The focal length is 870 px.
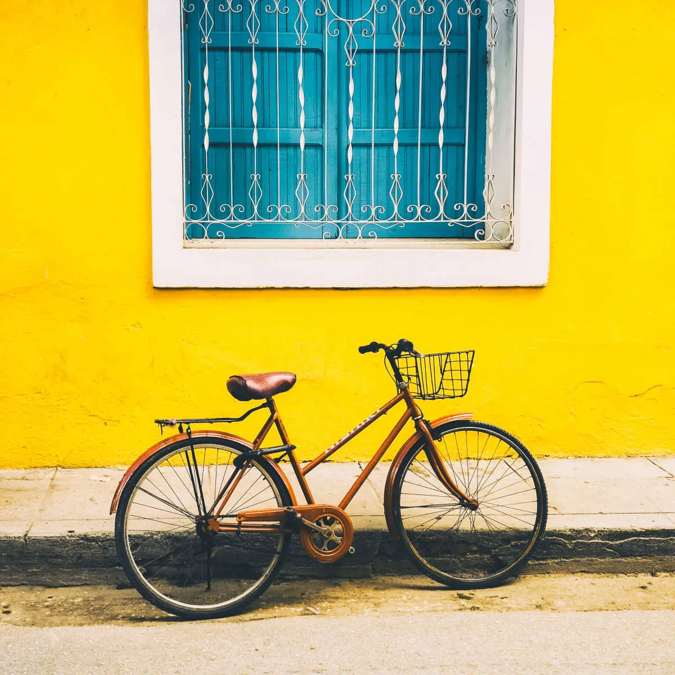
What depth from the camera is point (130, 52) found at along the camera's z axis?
494 cm

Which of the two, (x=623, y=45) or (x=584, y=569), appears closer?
(x=584, y=569)

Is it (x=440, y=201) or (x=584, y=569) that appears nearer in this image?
(x=584, y=569)

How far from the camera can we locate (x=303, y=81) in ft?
17.7

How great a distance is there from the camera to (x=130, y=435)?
5109 millimetres

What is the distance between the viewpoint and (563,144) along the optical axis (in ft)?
17.0

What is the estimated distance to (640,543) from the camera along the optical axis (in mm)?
4176

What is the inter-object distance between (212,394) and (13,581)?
1.58 metres

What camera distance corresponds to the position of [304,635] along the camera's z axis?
3.44m

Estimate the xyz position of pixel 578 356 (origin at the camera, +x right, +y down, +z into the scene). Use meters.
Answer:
(1.47, 0.11, 5.29)

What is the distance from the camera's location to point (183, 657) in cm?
324

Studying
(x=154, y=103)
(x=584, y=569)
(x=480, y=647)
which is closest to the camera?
(x=480, y=647)

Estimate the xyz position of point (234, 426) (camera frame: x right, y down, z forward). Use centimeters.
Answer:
(-61, 53, 516)

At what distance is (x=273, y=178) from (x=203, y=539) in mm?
2556

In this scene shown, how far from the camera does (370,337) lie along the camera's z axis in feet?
17.1

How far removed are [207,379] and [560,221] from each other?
91.1 inches

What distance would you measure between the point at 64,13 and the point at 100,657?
350 centimetres

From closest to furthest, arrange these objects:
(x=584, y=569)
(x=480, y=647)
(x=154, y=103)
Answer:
(x=480, y=647) → (x=584, y=569) → (x=154, y=103)

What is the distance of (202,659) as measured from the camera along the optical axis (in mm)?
3225

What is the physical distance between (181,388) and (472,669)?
2578mm

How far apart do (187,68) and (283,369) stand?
1.94 metres

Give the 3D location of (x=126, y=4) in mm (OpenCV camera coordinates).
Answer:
(-1194, -1887, 4922)

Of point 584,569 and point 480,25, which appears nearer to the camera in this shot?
point 584,569
